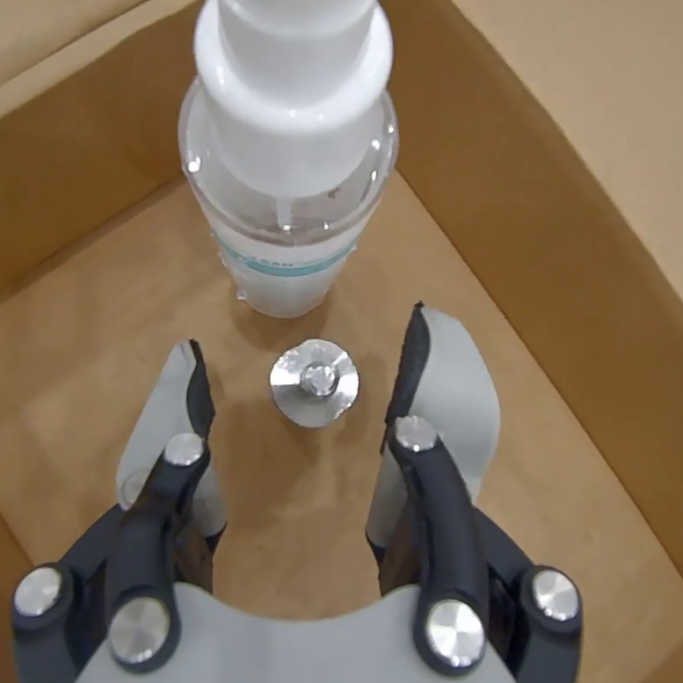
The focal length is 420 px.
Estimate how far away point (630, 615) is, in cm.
16.3
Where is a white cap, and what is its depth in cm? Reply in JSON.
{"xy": [293, 40], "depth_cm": 4.5}
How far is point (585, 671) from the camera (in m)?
0.16
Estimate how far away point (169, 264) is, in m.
0.17
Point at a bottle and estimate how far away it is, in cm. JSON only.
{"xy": [289, 121], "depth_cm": 5.4}
